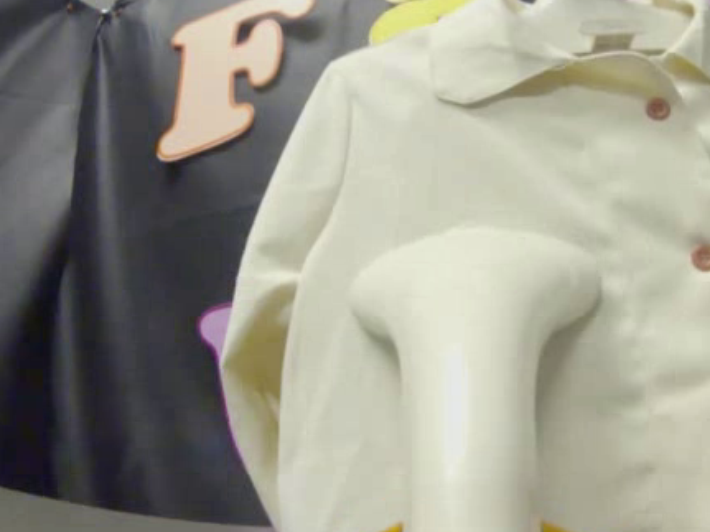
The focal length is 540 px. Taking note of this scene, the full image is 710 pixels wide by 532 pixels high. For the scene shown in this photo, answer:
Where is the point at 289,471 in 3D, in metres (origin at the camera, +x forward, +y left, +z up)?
(0.239, 0.035, -0.110)

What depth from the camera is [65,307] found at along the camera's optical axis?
69.6 centimetres

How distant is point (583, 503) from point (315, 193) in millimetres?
225

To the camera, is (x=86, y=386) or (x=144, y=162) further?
(x=144, y=162)

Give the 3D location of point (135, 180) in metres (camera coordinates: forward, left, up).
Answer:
(0.772, 0.340, 0.150)

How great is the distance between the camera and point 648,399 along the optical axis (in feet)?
0.674

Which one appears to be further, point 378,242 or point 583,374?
point 378,242

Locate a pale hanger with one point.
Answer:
(562, 4)

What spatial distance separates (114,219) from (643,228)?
0.731m

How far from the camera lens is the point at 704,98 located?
256 mm

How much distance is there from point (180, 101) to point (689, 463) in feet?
2.728

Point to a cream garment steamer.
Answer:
(467,410)

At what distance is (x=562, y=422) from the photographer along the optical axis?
0.697 feet

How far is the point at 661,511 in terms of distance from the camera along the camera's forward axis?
183 mm

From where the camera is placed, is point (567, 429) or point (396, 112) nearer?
point (567, 429)

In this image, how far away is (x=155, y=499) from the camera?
66.0cm

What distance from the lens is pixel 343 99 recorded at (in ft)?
1.079

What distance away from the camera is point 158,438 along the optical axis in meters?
0.679

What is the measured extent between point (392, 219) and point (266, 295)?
7.7cm
